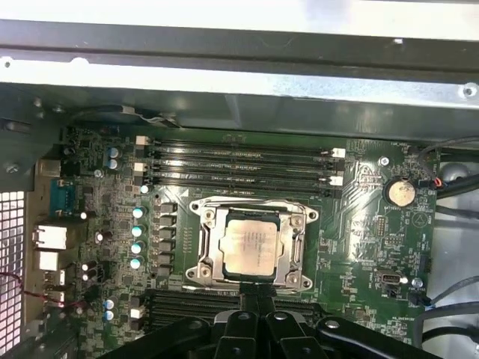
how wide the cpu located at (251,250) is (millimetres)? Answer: It measures about 46 mm.
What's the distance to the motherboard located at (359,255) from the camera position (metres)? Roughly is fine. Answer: Roughly 0.24 m from the viewpoint.
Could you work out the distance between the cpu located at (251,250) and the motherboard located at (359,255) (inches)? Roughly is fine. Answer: It comes to 3 in.
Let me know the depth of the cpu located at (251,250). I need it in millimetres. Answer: Depth: 235 mm.
